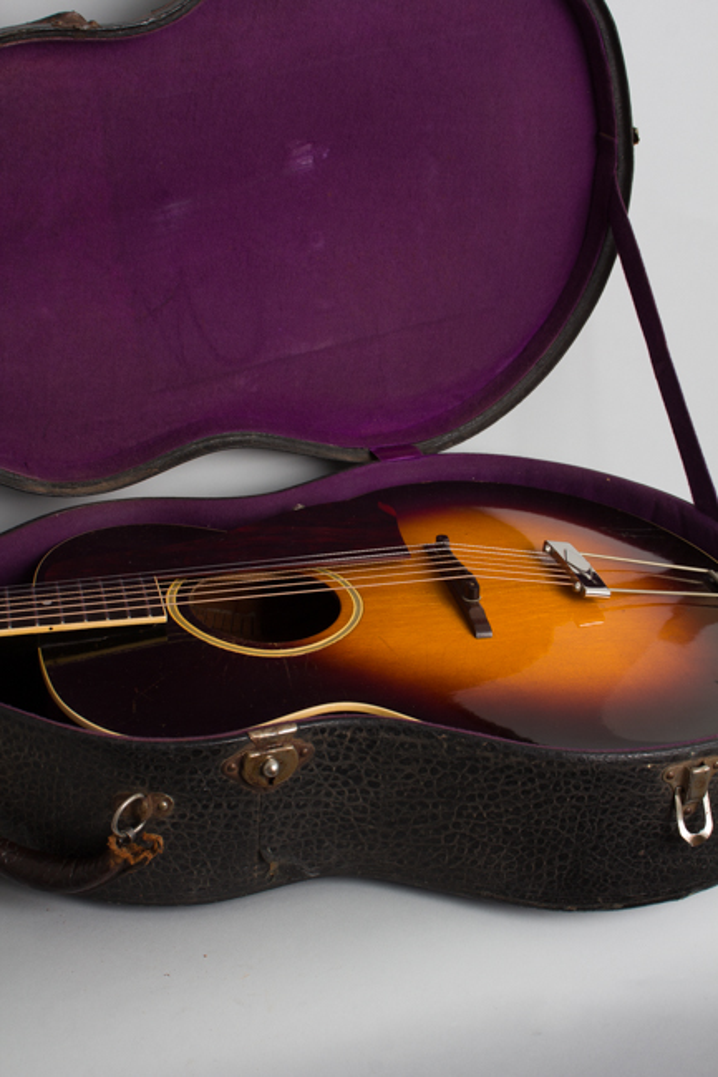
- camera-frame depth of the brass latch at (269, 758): 0.62 meters.
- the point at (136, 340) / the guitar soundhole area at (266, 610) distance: 0.19 meters.
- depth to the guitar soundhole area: 0.77 meters.
